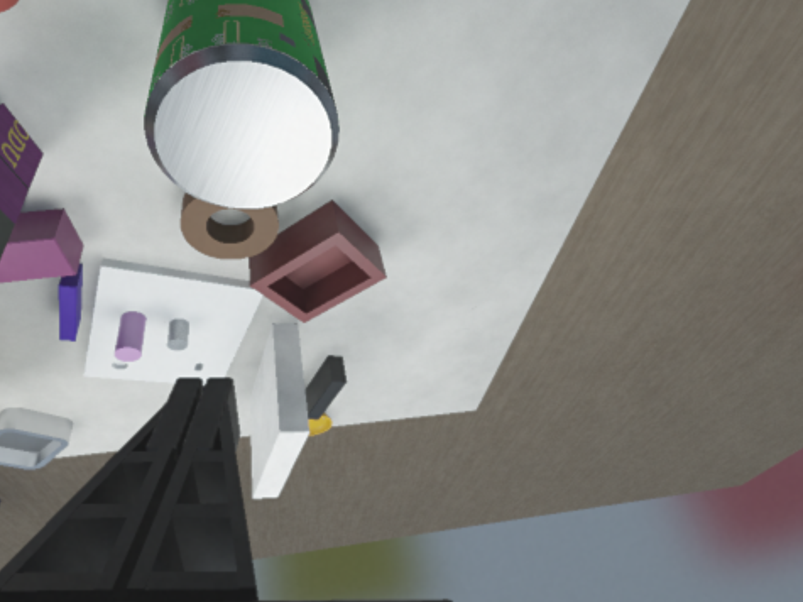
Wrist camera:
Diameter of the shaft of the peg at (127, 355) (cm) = 2.0
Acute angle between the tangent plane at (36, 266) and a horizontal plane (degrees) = 0
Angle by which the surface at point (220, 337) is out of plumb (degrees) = 90
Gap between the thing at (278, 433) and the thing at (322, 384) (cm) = 3.1
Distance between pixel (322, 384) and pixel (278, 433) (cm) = 12.0
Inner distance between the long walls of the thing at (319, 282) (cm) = 4.7
